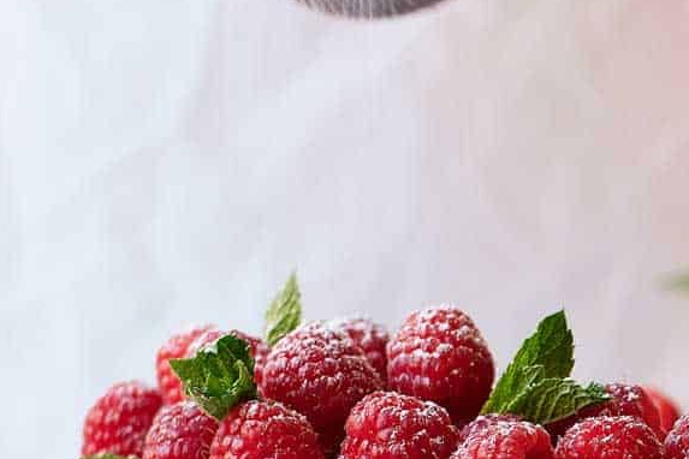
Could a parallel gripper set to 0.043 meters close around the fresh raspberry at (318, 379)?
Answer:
Yes.
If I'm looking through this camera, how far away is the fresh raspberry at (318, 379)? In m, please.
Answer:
0.646 meters.
